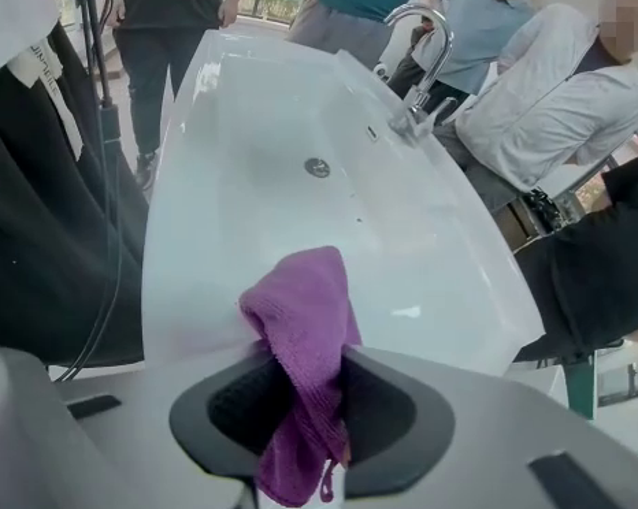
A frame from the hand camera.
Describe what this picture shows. A gripper holds a cloth over a white sink with a chrome tap, while several people stand or sit around it.
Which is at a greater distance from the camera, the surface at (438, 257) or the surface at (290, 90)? surface at (290, 90)
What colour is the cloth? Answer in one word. Purple
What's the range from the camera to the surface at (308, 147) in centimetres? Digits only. 49.3
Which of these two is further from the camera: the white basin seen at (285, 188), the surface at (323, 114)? surface at (323, 114)
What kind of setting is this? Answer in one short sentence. It is a bright space with a sink in the middle and people gathered around.
